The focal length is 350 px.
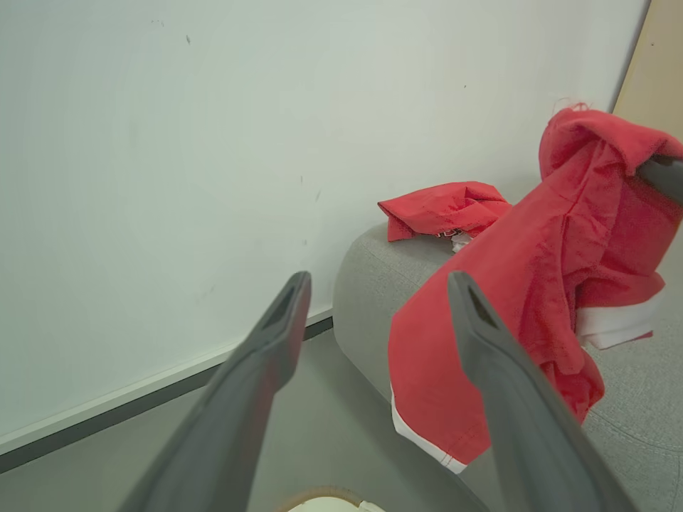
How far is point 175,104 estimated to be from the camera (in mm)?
472

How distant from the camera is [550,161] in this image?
19.1cm

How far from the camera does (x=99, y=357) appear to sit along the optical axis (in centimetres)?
55.3

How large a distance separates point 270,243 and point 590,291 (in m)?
0.532

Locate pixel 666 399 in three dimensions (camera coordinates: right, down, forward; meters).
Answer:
(0.326, 0.144, 0.294)

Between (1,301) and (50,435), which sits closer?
(1,301)

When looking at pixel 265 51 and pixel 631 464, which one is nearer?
pixel 631 464

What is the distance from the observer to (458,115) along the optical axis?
771 millimetres

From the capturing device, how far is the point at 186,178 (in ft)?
1.697

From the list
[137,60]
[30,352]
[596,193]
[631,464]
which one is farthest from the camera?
[30,352]

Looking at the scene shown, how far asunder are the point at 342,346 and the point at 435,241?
25.2 cm

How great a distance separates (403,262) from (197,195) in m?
0.322

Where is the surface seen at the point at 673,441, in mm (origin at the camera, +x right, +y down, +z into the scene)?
(313, 176, 272)

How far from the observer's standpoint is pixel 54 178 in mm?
434

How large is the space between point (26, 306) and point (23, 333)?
0.042 m

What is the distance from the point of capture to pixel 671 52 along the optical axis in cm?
95.4

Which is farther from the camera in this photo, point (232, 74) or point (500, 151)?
point (500, 151)

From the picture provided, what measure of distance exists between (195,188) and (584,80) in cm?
119.9

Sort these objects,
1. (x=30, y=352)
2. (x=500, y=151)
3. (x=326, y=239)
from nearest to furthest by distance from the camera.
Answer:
(x=30, y=352), (x=326, y=239), (x=500, y=151)

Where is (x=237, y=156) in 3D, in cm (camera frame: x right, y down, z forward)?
(-15.5, -15.1, 54.4)

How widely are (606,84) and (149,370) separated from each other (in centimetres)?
158.4

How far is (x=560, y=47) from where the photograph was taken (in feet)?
2.870

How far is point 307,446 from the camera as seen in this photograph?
0.580 meters
